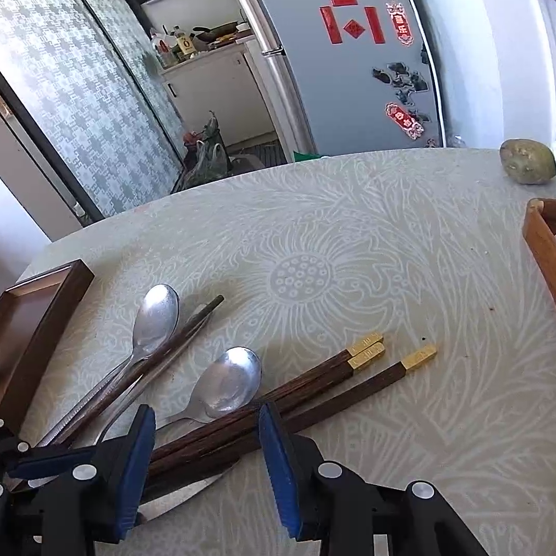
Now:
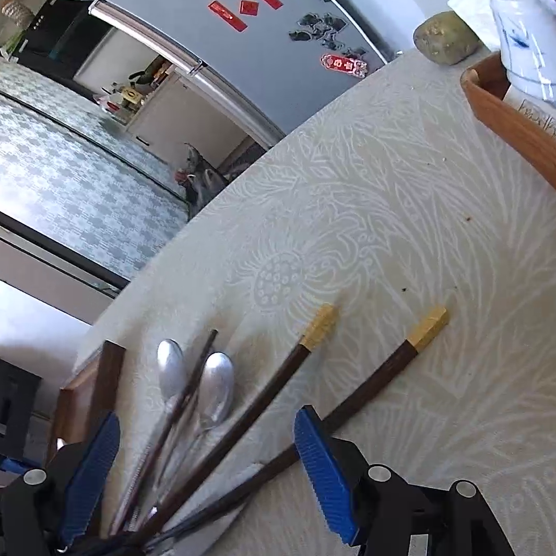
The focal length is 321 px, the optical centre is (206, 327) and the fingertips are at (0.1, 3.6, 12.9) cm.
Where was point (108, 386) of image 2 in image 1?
[65, 307]
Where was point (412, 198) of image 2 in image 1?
[450, 268]
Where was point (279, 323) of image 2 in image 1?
[293, 317]
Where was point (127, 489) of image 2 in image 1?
[60, 425]
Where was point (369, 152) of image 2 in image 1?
[423, 211]
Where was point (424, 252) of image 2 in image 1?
[448, 317]
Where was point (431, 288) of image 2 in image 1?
[447, 348]
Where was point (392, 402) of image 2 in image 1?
[390, 428]
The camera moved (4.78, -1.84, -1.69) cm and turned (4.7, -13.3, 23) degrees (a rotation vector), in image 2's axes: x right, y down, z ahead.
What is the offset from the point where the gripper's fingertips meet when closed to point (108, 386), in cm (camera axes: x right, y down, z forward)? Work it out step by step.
In image 1: (65, 307)
Lens distortion: too large to triangulate
Estimated depth ~ 34.7 cm
Right of the camera ~ -11.0 cm
Down from the camera ~ 6.7 cm
From the fingertips = (right, down, depth) - fingertips = (-11.0, 6.7, 34.7) - (0.1, 3.6, 12.9) = (-11.1, 3.1, 21.8) cm
Is that point where the fingertips would close? no
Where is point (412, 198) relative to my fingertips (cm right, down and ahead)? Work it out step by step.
In image 1: (450, 268)
Lens distortion: too large to triangulate
Estimated depth ~ 14.4 cm
Right of the camera ~ 11.7 cm
Down from the camera ~ -7.3 cm
From the fingertips = (right, down, depth) - fingertips = (11.7, -7.3, 14.4) - (0.1, 3.6, 12.9) = (11.6, -10.9, 1.5) cm
Is that point where the fingertips would close? no
